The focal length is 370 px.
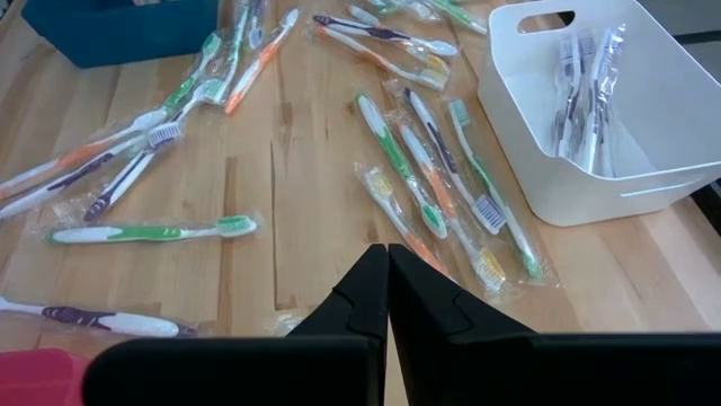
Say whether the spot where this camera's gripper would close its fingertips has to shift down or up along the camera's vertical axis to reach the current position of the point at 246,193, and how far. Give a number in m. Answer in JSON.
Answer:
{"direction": "up", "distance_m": 0.024}

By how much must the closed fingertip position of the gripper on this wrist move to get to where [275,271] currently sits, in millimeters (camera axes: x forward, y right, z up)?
(181, -76, -38)

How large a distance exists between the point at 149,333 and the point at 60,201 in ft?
0.54

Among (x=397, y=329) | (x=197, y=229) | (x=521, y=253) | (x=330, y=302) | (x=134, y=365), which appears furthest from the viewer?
(x=197, y=229)

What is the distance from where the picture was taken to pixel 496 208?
0.976 feet

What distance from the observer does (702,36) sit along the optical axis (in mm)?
1687

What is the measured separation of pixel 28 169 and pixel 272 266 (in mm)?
271

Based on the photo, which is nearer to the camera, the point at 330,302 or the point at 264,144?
the point at 330,302

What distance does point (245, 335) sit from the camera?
10.44 inches

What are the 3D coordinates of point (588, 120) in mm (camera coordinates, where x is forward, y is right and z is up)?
(303, 192, 66)

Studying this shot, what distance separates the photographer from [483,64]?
1.137 feet

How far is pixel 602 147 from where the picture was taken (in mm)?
296

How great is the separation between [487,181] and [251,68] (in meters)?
0.28

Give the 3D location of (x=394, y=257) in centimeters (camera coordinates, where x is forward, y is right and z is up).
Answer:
(9.5, 0.9, -1.5)

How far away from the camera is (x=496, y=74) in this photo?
0.32 metres

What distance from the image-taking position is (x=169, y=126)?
1.115ft

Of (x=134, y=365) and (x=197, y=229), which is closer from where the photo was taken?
(x=134, y=365)

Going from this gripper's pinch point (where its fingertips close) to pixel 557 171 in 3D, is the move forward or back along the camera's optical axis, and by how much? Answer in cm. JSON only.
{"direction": "forward", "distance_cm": 14.8}

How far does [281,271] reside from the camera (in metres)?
0.29

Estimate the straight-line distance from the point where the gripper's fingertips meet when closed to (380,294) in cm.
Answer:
3.7

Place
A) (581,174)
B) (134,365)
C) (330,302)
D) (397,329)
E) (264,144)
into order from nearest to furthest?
1. (134,365)
2. (330,302)
3. (397,329)
4. (581,174)
5. (264,144)

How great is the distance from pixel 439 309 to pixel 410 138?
0.959ft

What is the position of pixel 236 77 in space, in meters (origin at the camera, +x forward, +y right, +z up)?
(0.403, -0.134, 0.134)

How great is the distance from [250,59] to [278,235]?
0.23 meters

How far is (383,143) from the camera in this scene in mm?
347

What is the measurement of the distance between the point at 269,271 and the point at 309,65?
24.3 centimetres

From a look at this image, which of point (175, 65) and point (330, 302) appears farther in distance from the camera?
point (175, 65)
